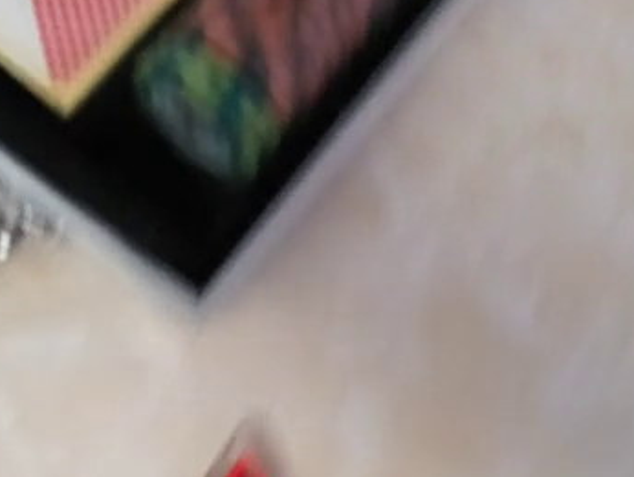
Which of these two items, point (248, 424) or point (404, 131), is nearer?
point (248, 424)

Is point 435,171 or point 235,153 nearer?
point 235,153

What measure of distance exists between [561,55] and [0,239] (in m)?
0.177

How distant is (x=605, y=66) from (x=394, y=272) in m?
0.098

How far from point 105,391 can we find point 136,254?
0.045 meters

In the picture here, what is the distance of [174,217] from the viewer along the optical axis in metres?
0.217

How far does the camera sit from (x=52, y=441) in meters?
0.231

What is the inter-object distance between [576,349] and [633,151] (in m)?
0.066

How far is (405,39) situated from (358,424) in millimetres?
104

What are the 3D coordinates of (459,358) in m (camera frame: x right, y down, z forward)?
(0.040, 0.034, 0.262)

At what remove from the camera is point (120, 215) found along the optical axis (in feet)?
0.698

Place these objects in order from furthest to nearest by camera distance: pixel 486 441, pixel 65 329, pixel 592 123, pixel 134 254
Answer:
pixel 592 123, pixel 486 441, pixel 65 329, pixel 134 254

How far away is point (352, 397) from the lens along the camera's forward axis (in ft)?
0.829

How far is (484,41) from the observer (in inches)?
10.93

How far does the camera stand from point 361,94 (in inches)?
9.19

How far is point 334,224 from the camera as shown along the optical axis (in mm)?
258

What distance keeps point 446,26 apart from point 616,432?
0.431ft

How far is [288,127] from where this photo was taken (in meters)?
0.221

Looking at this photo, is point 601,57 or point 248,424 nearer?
point 248,424

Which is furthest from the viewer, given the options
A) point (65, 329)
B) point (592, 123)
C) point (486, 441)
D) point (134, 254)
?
point (592, 123)

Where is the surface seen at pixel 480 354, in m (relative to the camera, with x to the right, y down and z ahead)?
(0.047, 0.033, 0.264)

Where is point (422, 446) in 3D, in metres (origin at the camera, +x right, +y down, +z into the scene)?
(0.029, 0.058, 0.256)

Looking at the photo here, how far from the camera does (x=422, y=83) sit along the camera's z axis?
0.887ft
